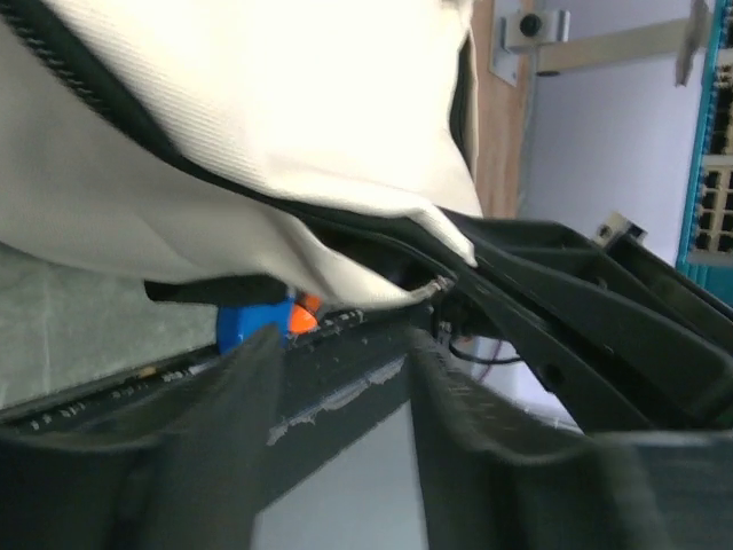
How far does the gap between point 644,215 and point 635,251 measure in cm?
62.9

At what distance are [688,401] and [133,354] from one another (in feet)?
0.776

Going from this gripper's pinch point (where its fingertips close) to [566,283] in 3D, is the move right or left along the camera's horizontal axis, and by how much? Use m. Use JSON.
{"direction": "right", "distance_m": 0.079}

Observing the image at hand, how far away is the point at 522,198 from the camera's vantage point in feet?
2.586

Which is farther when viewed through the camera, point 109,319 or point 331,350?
point 331,350

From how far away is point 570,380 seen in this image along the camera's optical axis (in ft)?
0.584

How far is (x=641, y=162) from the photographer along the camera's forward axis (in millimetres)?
743

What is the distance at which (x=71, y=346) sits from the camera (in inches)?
8.59

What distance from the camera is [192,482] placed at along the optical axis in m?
0.097

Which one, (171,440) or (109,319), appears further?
(109,319)

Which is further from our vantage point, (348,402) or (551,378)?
(348,402)

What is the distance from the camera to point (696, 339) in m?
0.159

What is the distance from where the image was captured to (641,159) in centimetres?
74.3

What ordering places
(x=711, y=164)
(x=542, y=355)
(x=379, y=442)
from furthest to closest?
1. (x=379, y=442)
2. (x=711, y=164)
3. (x=542, y=355)

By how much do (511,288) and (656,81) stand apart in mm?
707

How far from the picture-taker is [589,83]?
2.510 ft

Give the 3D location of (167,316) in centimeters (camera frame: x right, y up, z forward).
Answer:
(-10.4, -2.2, 25.8)

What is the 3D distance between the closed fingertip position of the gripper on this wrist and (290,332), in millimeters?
192

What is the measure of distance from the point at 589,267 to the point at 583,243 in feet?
0.043

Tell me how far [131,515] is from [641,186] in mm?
832

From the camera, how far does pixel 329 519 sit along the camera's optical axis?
41.0 centimetres

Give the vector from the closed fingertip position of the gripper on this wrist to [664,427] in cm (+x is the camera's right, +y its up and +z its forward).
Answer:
(10.5, -3.2, 1.3)

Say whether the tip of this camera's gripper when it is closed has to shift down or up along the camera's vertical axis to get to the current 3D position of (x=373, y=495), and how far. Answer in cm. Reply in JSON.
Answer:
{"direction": "down", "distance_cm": 19.4}

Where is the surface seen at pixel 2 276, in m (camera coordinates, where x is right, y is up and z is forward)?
(-0.143, -0.001, 0.192)

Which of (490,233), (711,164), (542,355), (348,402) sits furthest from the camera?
(348,402)

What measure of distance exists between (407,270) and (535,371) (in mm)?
69

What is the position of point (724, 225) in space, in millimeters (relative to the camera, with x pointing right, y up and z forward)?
(241, 34, 331)
